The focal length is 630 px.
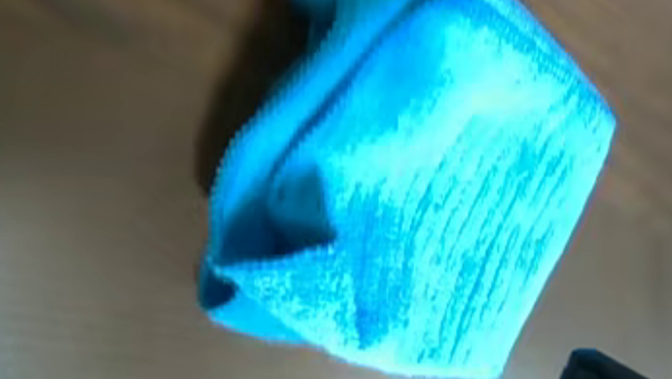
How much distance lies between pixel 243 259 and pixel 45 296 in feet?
0.201

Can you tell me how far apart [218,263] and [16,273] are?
5.9 centimetres

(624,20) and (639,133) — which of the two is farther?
(639,133)

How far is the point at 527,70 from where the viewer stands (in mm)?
211

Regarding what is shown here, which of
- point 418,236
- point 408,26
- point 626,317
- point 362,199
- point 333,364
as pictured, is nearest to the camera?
point 408,26

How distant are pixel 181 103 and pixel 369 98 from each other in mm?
57

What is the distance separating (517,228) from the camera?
0.801 ft

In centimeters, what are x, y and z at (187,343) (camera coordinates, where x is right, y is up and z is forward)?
(-5.1, -5.2, 21.4)

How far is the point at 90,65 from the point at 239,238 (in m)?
0.065

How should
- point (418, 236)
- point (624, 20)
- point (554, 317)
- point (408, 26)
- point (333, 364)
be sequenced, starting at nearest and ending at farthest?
point (408, 26) → point (418, 236) → point (333, 364) → point (624, 20) → point (554, 317)

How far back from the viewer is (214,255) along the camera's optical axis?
0.175 meters

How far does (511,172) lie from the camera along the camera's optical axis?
9.24 inches

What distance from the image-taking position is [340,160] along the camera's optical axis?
7.40 inches

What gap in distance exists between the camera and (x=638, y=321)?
0.400 m

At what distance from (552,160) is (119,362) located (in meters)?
0.168

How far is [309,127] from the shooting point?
0.180m

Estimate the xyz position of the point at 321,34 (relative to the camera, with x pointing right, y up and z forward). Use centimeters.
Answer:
(-0.5, 4.7, 18.9)

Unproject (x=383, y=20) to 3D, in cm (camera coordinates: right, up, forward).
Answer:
(1.3, 4.7, 17.6)

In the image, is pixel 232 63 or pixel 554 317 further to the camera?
pixel 554 317

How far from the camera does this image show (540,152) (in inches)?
9.37

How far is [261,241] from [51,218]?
0.201 feet

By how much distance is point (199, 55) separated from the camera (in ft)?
0.621

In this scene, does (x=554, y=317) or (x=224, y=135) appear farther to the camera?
(x=554, y=317)
